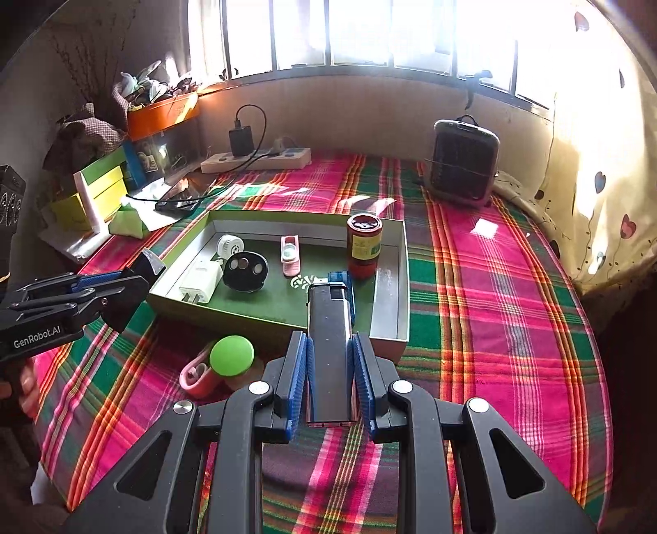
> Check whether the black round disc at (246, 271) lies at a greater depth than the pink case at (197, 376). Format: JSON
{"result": true}
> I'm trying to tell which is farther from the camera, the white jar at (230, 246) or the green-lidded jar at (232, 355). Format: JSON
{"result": "white jar"}
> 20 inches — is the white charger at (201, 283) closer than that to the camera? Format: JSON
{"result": true}
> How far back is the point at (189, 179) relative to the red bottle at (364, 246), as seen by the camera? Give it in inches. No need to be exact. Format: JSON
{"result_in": 8}
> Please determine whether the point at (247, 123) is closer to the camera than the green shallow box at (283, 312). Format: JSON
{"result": false}
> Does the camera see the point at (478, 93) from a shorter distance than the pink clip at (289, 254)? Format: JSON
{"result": false}
